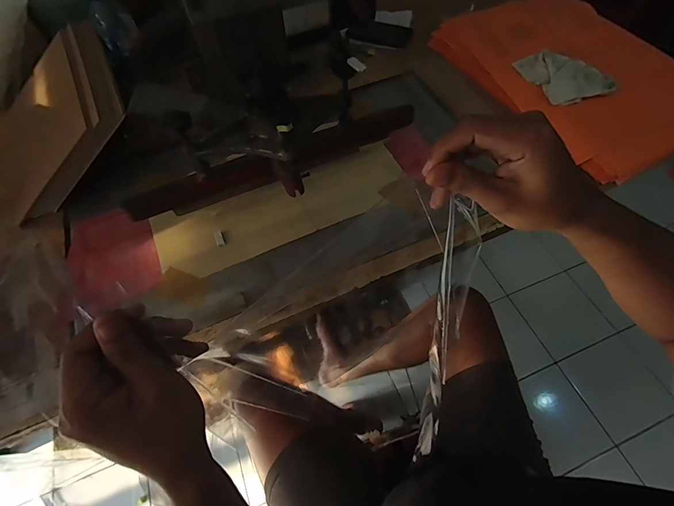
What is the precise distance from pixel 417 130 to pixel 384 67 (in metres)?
0.226

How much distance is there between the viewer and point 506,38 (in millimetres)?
773

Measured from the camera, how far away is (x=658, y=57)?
753 millimetres

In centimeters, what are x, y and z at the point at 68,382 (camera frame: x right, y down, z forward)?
(-16.8, 8.1, 21.7)

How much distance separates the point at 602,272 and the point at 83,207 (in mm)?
792

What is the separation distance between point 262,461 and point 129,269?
0.423 m

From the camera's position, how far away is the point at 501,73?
0.733 metres

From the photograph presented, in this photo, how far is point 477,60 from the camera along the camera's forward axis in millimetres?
769

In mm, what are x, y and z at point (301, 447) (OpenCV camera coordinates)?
(-69, 371, 663)

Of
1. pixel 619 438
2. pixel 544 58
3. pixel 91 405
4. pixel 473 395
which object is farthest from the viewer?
pixel 619 438

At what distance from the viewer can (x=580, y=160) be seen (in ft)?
2.067

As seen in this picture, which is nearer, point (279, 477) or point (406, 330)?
point (279, 477)

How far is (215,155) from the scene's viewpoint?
1.668 feet

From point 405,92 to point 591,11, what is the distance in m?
0.521

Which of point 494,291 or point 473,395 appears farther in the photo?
point 494,291

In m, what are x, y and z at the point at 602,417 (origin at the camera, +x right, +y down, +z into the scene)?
(0.957, 0.591, 1.251)

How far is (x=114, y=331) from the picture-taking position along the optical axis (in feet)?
0.750

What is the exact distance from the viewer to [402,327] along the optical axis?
896 mm

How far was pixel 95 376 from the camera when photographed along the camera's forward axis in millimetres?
226

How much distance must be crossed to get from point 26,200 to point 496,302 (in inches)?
61.66

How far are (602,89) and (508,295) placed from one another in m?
0.964

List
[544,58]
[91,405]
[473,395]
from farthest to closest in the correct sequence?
[544,58] > [473,395] > [91,405]

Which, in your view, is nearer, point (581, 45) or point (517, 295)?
point (581, 45)
